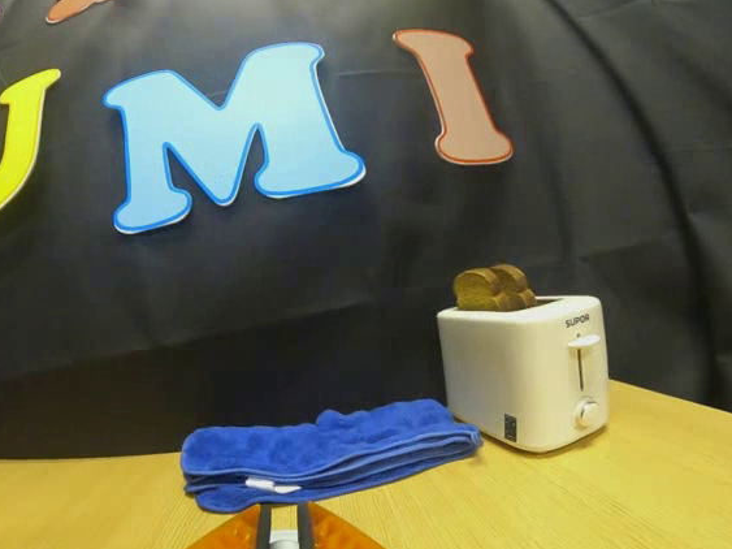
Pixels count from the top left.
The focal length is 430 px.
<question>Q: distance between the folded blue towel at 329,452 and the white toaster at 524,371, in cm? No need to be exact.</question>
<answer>23 centimeters</answer>
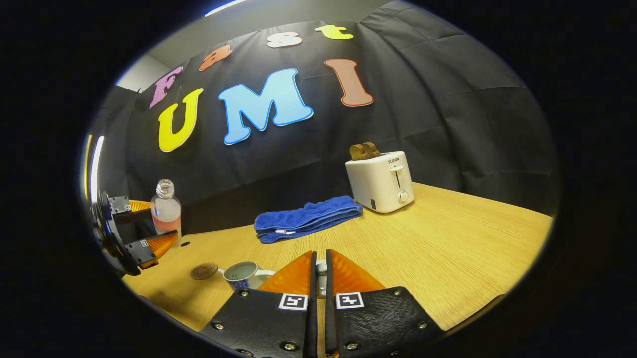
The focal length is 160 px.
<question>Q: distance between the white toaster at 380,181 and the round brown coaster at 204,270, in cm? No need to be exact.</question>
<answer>50 centimeters</answer>
